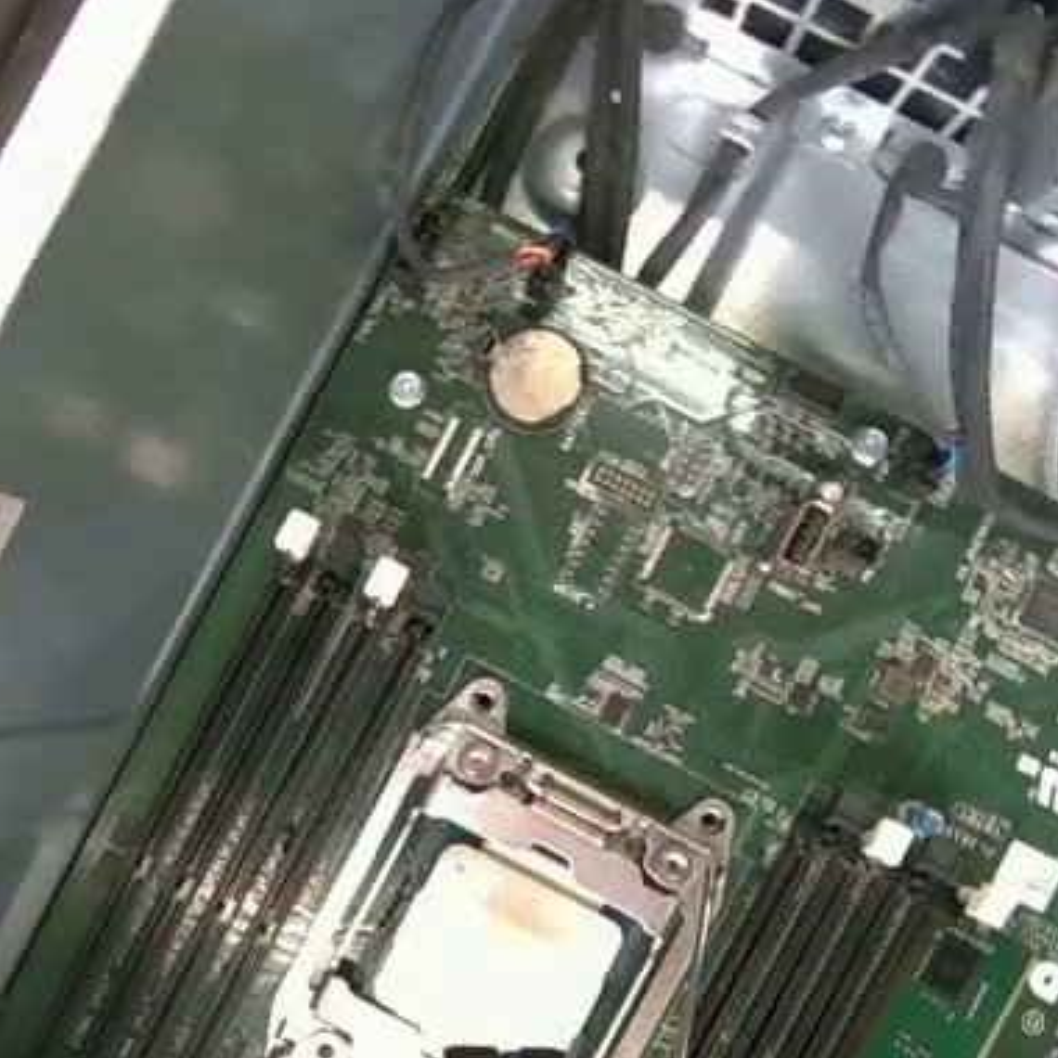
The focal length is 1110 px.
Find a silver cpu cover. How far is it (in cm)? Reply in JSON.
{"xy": [508, 909], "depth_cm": 23.1}
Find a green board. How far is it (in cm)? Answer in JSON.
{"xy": [934, 661], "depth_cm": 23.7}
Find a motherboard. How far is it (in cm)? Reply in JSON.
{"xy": [619, 716], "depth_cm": 23.9}
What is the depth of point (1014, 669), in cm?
23.8
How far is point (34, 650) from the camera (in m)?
0.167
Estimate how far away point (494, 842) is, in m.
0.234
